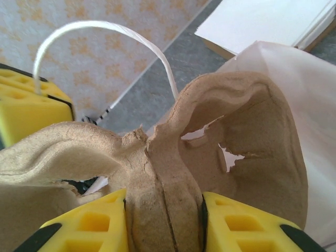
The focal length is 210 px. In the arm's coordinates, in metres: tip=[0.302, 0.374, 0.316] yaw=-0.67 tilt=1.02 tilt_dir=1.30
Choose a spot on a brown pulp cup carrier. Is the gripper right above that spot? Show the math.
Brown pulp cup carrier: at (236, 132)
Spot straight below the gripper: (171, 201)
Error right in the picture ≈ 0.023 m
Error up in the picture ≈ 0.046 m
Picture right, in the arm's axes = (cos(yaw), sin(yaw)) = (cos(-0.67), sin(-0.67)) = (0.784, -0.621)
Picture up, in the arm's axes = (-sin(yaw), cos(yaw)) = (0.621, 0.784)
Move = error right * picture right + error up * picture up = 0.023 * (0.784, -0.621) + 0.046 * (0.621, 0.784) = (0.047, 0.022) m
New position = tip + move = (0.302, 0.374) + (0.047, 0.022) = (0.349, 0.396) m
Length of the move = sqrt(0.047^2 + 0.022^2) = 0.052 m
Lined up (within 0.02 m)? 0.052 >= 0.02, so no
